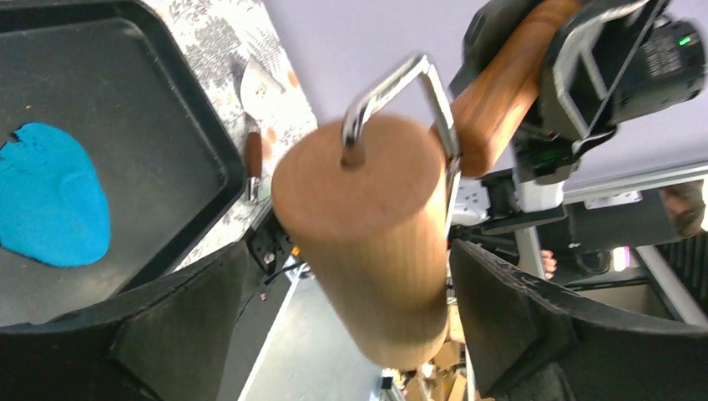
Looking at this photo, what's the depth of pixel (434, 168)? In millimetres, please. A rough figure will do. Digits only.
=> 76
Now determine: pixel (652, 289) or pixel (131, 27), which is farther from the camera?
=> pixel (652, 289)
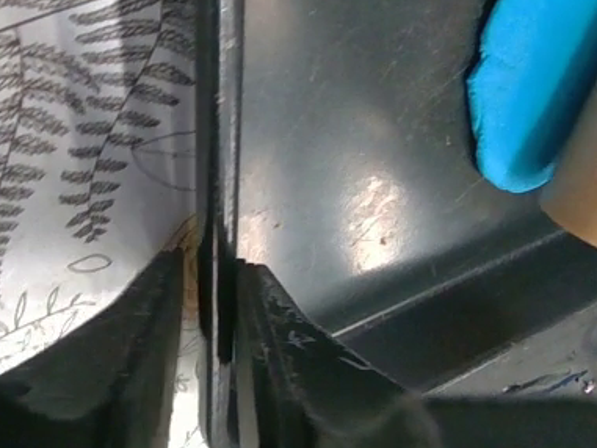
Looking at this photo, what's the depth of pixel (535, 44)? In millimetres, please. A rough figure will do. Digits only.
=> 176
Now determine: pixel (93, 50) or pixel (287, 387), which is farther from the camera?
=> pixel (93, 50)
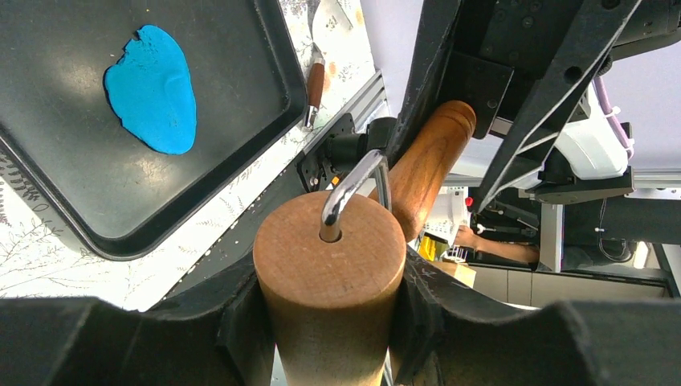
Looking at this photo, what's the depth of pixel (73, 256)? In millimetres, please. A rough figure will do. Digits only.
=> 265
Now determine: pixel (0, 142) or pixel (168, 203), which is farther from the camera?
=> pixel (168, 203)
